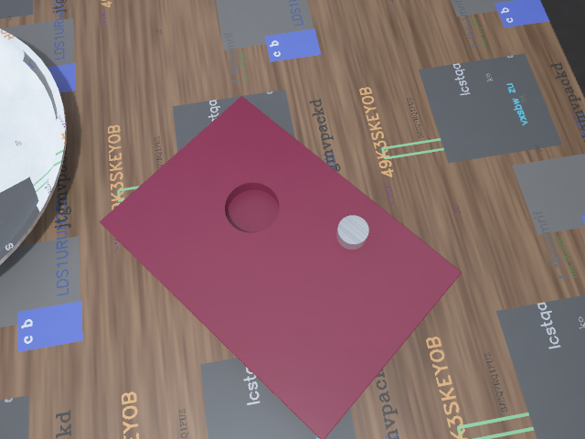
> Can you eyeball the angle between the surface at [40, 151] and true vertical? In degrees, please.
66 degrees.
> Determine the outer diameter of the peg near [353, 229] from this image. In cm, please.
2cm.
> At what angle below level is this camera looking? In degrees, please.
69 degrees.
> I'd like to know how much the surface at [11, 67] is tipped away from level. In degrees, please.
30 degrees.
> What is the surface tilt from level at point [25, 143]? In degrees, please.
0 degrees.
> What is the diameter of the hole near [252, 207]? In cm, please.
3cm.
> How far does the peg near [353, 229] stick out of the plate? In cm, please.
1cm.
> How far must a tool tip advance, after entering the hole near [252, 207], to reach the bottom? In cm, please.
1cm.
